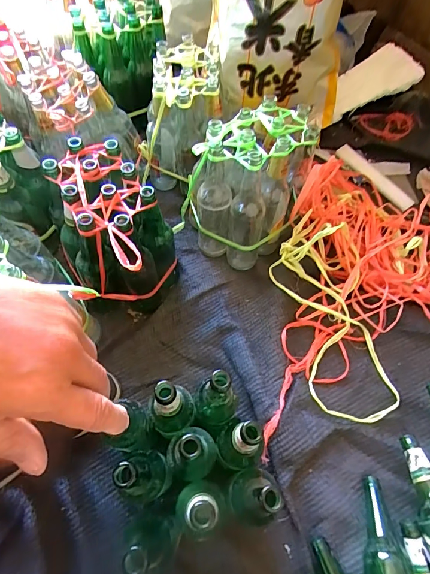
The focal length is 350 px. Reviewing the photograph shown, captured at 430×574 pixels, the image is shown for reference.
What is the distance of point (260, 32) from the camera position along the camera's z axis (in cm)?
76.5

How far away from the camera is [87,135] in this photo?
78.7cm

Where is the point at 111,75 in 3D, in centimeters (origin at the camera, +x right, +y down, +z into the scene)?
(-25.3, -51.4, 85.3)

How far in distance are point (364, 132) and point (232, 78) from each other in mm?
433

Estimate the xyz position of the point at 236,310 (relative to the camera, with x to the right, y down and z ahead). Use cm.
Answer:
(4.5, 5.0, 74.5)

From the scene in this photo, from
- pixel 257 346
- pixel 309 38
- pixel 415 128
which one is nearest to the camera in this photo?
pixel 257 346

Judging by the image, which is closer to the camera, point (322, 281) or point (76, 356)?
point (76, 356)

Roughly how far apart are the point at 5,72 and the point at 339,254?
83.7 centimetres

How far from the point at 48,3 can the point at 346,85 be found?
0.86 metres

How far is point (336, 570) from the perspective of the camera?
0.52m

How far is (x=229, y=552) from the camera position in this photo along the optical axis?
55.0cm

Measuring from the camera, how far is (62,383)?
0.620 ft

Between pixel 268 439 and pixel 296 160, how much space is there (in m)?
0.54

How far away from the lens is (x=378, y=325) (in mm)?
720

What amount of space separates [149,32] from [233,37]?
248mm

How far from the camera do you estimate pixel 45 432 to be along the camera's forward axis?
60.7 centimetres

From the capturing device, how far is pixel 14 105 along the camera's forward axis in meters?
0.84

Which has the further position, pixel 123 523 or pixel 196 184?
pixel 196 184

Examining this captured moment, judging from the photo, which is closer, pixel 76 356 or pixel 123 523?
pixel 76 356

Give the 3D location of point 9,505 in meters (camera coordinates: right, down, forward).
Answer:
(-0.334, 0.355, 0.568)

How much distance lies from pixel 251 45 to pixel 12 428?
874mm

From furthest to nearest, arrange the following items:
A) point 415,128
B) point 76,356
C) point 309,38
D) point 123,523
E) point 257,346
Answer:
point 415,128, point 309,38, point 257,346, point 123,523, point 76,356

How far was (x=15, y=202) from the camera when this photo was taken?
25.71 inches
